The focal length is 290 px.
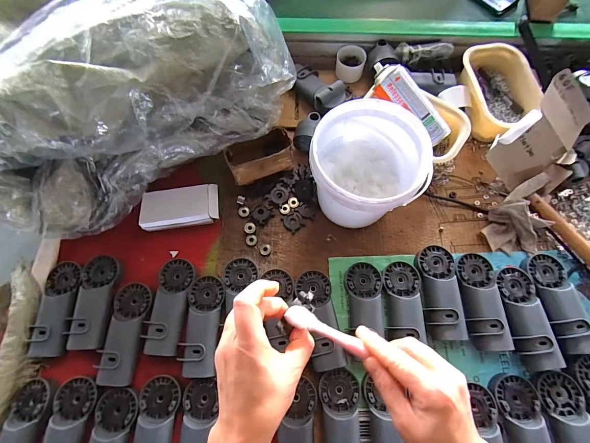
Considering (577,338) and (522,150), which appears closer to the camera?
(577,338)

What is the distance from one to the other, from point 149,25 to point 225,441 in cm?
47.6

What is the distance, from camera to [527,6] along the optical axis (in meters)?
0.636

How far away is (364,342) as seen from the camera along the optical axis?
27.9cm

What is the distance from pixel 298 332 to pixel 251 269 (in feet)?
0.899

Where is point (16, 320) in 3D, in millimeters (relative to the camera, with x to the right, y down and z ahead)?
(-480, 171, 503)

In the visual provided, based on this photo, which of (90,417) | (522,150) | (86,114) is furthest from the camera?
(522,150)

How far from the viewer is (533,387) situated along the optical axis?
46.6cm

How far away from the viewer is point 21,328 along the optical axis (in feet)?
1.640

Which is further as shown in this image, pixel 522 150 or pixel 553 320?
pixel 522 150

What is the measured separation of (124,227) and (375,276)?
19.75 inches

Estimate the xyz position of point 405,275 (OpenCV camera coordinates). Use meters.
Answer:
(0.197, 0.096, 0.522)

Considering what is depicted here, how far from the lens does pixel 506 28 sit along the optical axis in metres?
0.626

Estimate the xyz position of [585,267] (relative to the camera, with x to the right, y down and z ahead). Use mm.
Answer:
(529, 83, 532)

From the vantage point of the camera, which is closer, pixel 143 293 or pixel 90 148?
pixel 90 148

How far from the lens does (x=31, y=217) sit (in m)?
0.452

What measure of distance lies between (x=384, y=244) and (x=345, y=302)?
0.445ft

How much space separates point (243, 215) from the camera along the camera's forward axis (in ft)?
1.931

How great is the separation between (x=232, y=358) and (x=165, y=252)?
40.0 centimetres

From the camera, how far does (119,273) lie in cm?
54.4

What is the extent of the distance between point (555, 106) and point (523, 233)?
0.813 ft

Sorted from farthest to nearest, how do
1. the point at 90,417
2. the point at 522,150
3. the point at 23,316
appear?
the point at 522,150
the point at 23,316
the point at 90,417

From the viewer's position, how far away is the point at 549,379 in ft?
1.546
